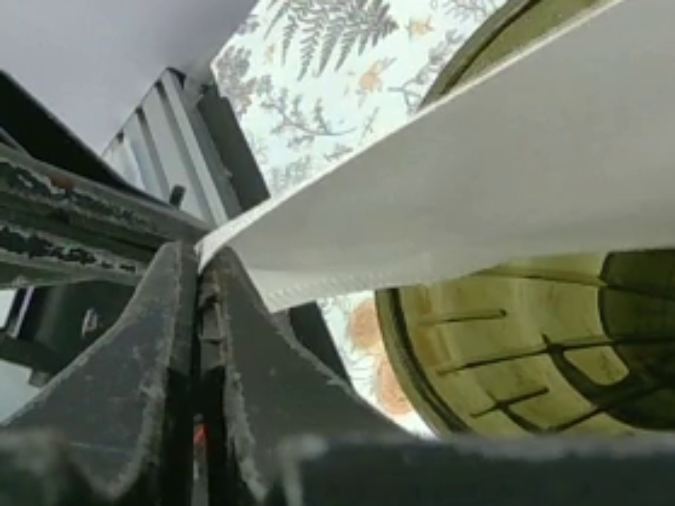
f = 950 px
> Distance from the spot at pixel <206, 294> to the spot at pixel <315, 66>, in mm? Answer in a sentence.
The spot at pixel <206, 294> lies at a distance from the spot at pixel <315, 66> of about 525 mm.
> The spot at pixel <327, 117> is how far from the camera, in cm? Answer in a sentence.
The spot at pixel <327, 117> lies at roughly 60.2 cm from the camera.
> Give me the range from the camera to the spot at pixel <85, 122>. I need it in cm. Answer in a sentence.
Relative to the camera, the spot at pixel <85, 122> sits at a depth of 80.4 cm.
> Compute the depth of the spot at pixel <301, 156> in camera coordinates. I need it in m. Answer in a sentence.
In this image, the depth of the spot at pixel <301, 156> is roughly 0.611 m.
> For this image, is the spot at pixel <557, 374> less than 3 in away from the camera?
No.
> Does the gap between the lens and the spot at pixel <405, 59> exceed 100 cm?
No.
